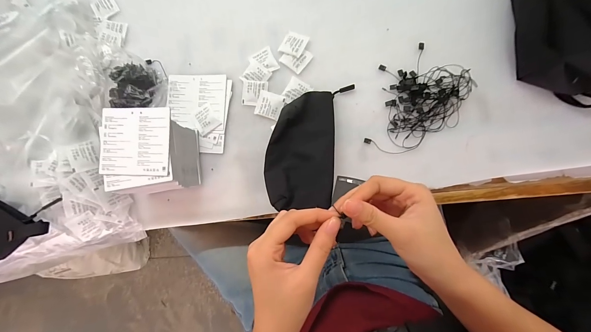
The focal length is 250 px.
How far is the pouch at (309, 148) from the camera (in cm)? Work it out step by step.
Edges: (315, 91), (294, 208)
Actual span ≈ 16.8 cm
Apparent span = √((315 − 294)² + (208 − 91)²) = 119 px
Depth = focal length × actual span ÷ apparent span = 250 × 16.8 ÷ 119 = 35.3 cm
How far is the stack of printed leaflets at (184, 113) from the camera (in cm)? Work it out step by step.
Edges: (201, 75), (201, 152)
Actual span ≈ 12.8 cm
Apparent span = 152 − 75 = 77 px
Depth = focal length × actual span ÷ apparent span = 250 × 12.8 ÷ 77 = 41.6 cm
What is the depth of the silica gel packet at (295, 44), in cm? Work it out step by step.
Edges: (299, 34), (288, 54)
Actual span ≈ 3.8 cm
Apparent span = √((299 − 288)² + (54 − 34)²) = 23 px
Depth = focal length × actual span ÷ apparent span = 250 × 3.8 ÷ 23 = 41.3 cm
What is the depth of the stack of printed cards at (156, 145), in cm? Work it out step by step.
Edges: (99, 154), (199, 154)
Actual span ≈ 14.9 cm
Apparent span = 199 − 99 = 100 px
Depth = focal length × actual span ÷ apparent span = 250 × 14.9 ÷ 100 = 37.2 cm
